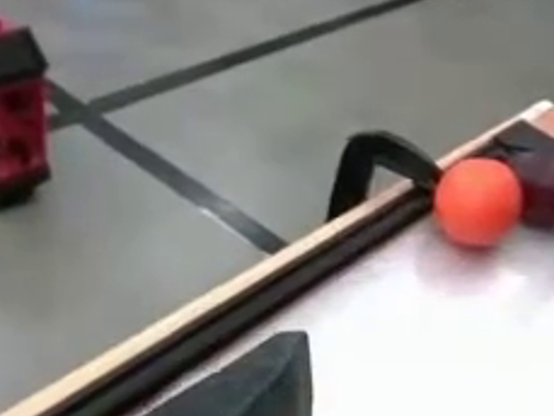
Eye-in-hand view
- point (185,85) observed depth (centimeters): 247
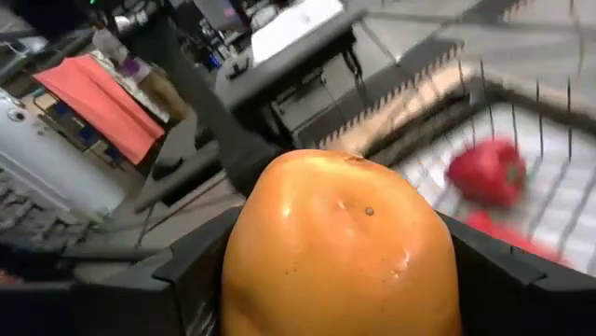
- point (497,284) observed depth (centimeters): 7
